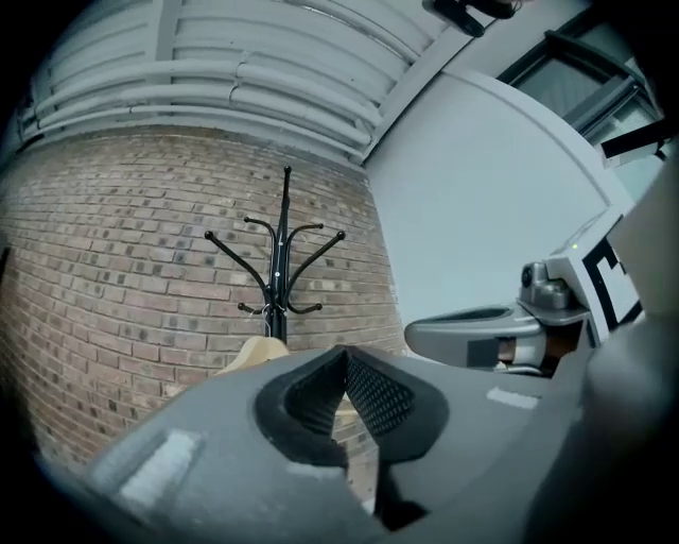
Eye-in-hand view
Prompt: how much deeper in the frame is the point at x=427, y=242 than the point at x=464, y=231
Answer in metres. Round it.
Response: 0.16 meters farther.

Prompt: At what distance from the camera does the point at x=454, y=143 appear in metres? Round it.
Response: That's 0.60 meters.

Prompt: Estimate how far from the lens the point at x=387, y=343 is. Answer in metres. Round it.
Response: About 0.73 meters from the camera.

Prompt: I'd like the distance from the camera to the point at x=292, y=130. Answer in metres. Round it.
Response: Close to 0.82 meters.

Prompt: Is the point at x=458, y=197 at a shallower depth than the point at x=423, y=199? Write 1 for yes and 0 for no.
Response: 1

Prompt: distance between the point at x=292, y=130 and the point at x=454, y=143 in metres? Round it.
Response: Around 0.97 meters.

